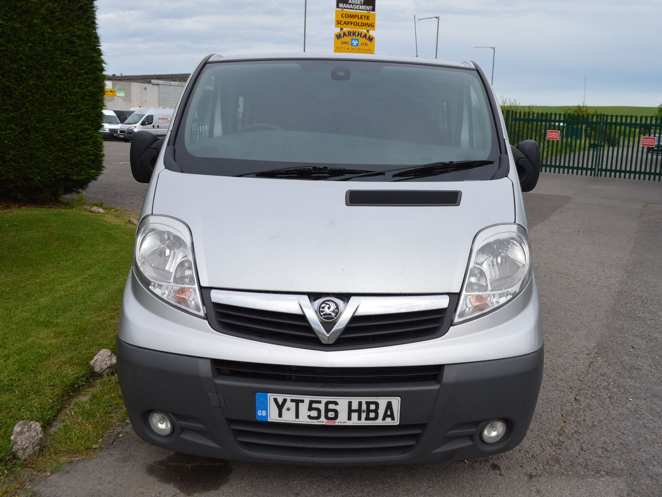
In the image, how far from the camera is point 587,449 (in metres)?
3.13

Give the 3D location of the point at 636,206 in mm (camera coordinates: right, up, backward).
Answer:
(6268, 871, -12948)

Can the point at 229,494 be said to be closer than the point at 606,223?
Yes

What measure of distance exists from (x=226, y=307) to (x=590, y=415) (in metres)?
2.24

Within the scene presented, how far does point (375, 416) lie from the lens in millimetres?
2374

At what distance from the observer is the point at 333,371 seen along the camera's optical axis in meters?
2.36

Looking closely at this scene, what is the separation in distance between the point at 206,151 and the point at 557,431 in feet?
7.64

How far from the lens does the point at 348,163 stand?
314cm

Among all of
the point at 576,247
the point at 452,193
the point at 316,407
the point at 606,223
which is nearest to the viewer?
the point at 316,407

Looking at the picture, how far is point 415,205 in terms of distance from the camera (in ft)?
9.06

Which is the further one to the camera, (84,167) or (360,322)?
(84,167)

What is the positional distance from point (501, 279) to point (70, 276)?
4529 mm

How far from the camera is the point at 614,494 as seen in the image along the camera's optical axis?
2.74 m

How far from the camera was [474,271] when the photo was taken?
2566mm

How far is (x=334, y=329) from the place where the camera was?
7.80 ft

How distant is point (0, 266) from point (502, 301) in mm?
5208

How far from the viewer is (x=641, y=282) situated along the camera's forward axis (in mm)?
6531

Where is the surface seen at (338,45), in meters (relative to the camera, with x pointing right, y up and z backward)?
(0.17, 4.50, -14.11)

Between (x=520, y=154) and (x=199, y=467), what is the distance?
239 cm

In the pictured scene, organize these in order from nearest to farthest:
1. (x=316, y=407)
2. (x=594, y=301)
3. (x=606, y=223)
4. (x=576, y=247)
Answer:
(x=316, y=407) → (x=594, y=301) → (x=576, y=247) → (x=606, y=223)

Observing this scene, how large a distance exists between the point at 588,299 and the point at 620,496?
3401 millimetres

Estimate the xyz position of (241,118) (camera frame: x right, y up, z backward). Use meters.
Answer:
(-0.50, 0.72, -3.54)

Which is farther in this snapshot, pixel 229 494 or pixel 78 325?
pixel 78 325
